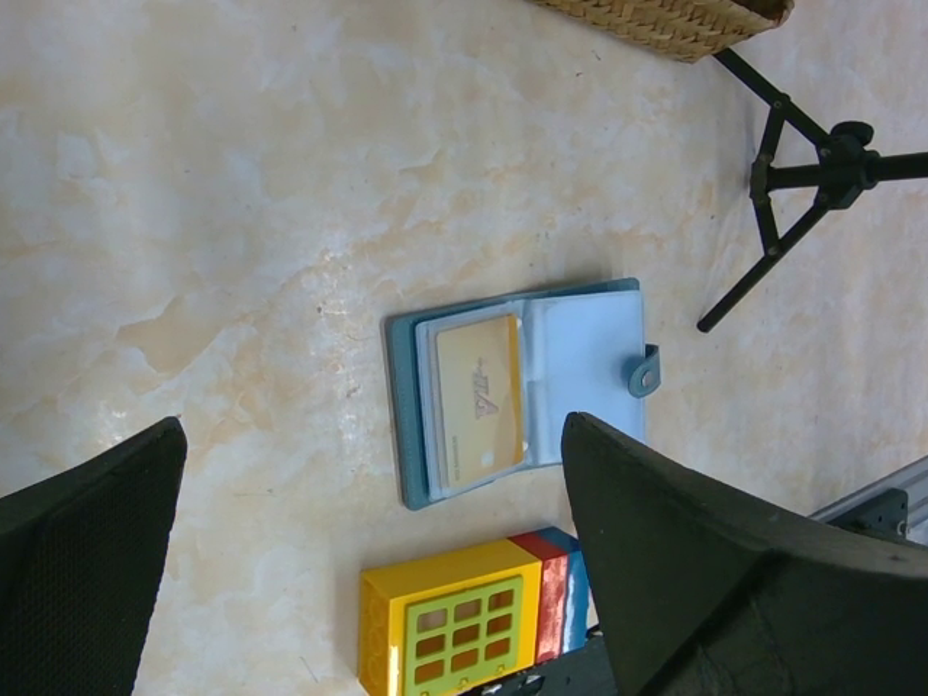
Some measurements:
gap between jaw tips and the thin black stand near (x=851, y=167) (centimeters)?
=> 37.3cm.
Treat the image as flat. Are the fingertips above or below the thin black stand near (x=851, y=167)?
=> Below.
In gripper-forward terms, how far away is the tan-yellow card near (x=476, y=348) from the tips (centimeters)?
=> 13.0cm.
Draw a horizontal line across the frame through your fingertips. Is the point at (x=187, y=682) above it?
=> No.
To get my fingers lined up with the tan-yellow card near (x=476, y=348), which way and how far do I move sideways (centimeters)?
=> 5.1cm right.
